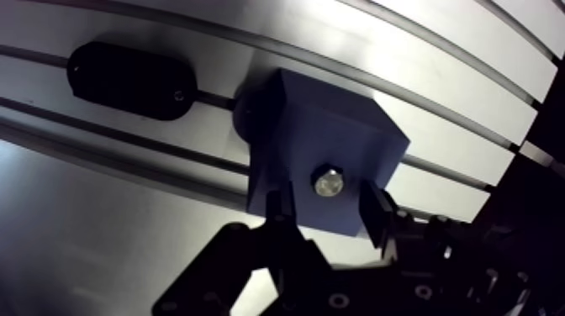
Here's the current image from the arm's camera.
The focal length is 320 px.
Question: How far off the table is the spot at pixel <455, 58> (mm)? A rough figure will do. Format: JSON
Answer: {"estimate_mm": 0}

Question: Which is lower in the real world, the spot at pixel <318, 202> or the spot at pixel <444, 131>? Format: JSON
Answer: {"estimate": "spot at pixel <444, 131>"}

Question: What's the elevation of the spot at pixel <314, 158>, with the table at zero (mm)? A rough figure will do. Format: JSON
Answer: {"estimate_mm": 68}

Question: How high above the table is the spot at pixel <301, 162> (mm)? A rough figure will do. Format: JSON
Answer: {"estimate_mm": 68}

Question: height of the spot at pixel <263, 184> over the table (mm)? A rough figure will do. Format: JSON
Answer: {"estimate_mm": 68}

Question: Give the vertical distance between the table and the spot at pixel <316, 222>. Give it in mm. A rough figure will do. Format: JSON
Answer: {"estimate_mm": 68}

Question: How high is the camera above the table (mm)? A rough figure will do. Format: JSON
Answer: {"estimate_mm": 223}

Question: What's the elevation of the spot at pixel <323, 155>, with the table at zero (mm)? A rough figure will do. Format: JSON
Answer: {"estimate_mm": 68}

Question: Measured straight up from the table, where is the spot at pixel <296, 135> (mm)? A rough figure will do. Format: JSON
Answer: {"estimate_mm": 68}

